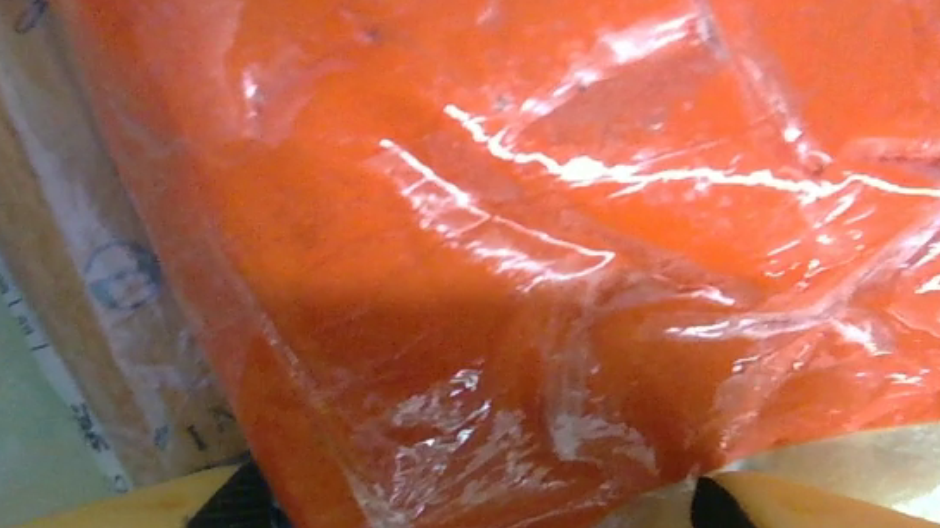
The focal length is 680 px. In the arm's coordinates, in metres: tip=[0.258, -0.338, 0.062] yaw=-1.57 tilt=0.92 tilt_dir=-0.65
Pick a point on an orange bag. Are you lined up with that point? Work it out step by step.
Orange bag: at (442, 42)
Going straight down, the gripper lands at: (485, 459)
Error right in the image ~ -0.019 m
Error up in the image ~ 0.052 m
Image right, in the arm's axes = (cos(yaw), sin(yaw)) = (cos(-1.57), sin(-1.57)) = (0.001, -1.000)
Image up, in the arm's axes = (-sin(yaw), cos(yaw)) = (1.000, 0.001)
Move = error right * image right + error up * image up = -0.019 * (0.001, -1.000) + 0.052 * (1.000, 0.001) = (0.052, 0.019) m
Goal = tip + move = (0.258, -0.338) + (0.052, 0.019) = (0.310, -0.319) m
Distance to move = sqrt(0.052**2 + 0.019**2) = 0.055 m
Lined up (within 0.02 m)? 0.055 >= 0.02, so no
